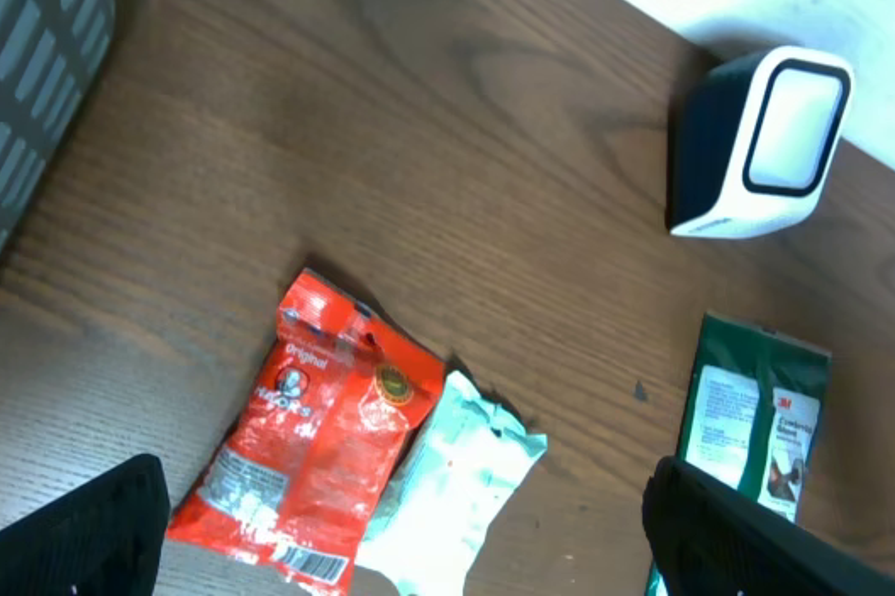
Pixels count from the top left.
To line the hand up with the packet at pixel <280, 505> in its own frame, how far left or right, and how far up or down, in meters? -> 0.07 to the left; 0.16 down
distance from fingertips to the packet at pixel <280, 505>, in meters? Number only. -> 0.23
